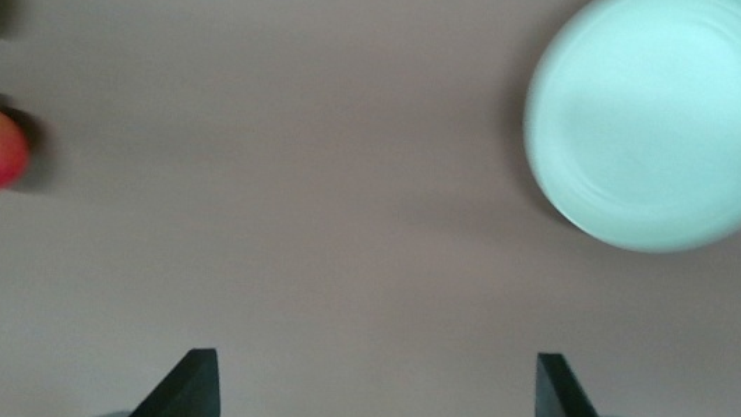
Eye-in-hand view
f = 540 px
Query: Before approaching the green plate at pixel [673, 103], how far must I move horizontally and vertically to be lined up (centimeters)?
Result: right by 22.6, up by 8.0
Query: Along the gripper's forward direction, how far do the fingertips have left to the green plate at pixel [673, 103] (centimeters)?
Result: 29.3
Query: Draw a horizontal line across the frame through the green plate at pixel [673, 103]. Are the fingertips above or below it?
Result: below
